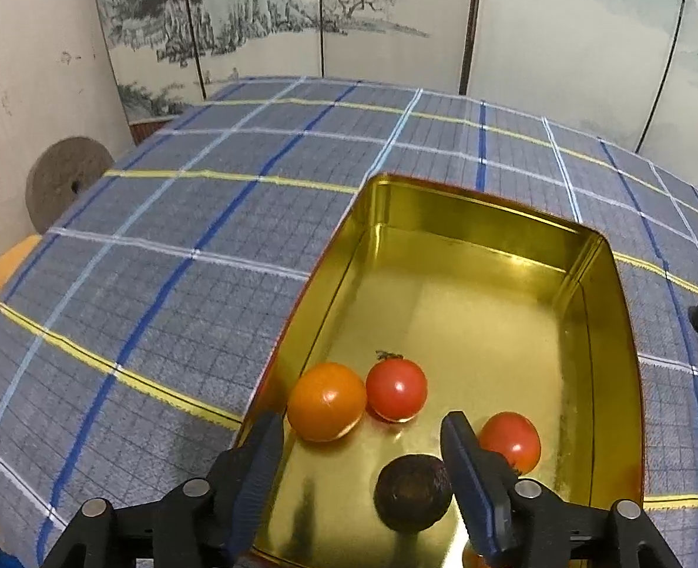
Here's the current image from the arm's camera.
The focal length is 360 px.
Of point column 598, row 513 and point column 525, row 72, the shallower in depth is point column 598, row 513.
Of point column 181, row 248 and point column 286, row 306, the shallower in depth is point column 286, row 306.
Of point column 284, row 250 and point column 352, row 90, the shallower in depth is point column 284, row 250.
